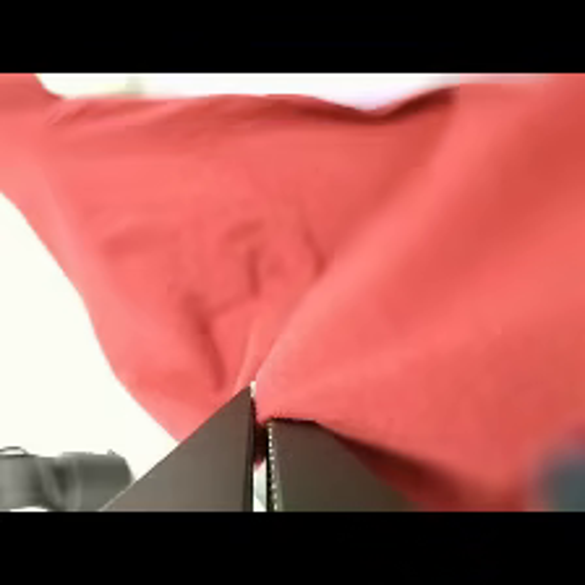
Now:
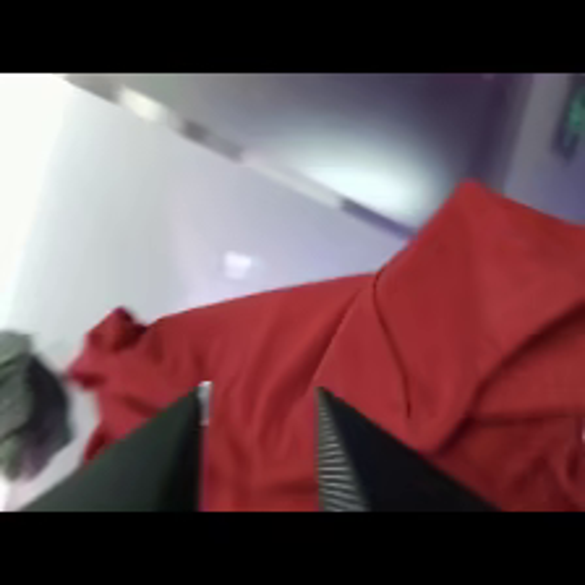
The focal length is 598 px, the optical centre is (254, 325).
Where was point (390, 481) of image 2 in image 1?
on the gripper
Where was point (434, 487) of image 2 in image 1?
on the gripper
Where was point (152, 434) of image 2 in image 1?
on the gripper
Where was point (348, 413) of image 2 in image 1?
on the gripper
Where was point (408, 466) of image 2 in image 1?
on the gripper
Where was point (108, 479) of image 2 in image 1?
on the gripper
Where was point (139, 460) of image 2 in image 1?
on the gripper
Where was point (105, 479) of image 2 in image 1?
on the gripper
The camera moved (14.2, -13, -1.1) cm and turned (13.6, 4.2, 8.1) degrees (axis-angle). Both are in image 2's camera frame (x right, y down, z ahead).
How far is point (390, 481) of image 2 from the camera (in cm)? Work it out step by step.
In image 1: it moves with the camera, so can't triangulate
Estimated depth ≈ 13.2 cm
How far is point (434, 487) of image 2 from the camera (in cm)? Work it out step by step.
In image 1: it moves with the camera, so can't triangulate
Estimated depth ≈ 12.9 cm
